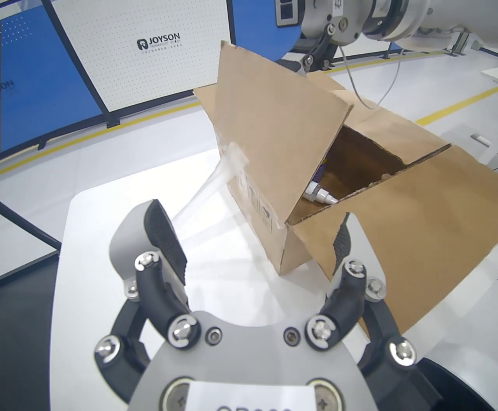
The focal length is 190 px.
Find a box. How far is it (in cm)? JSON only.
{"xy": [424, 203], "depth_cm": 19.1}
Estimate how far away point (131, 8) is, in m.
1.42
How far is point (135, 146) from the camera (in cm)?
167.0
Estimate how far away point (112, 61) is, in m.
1.60
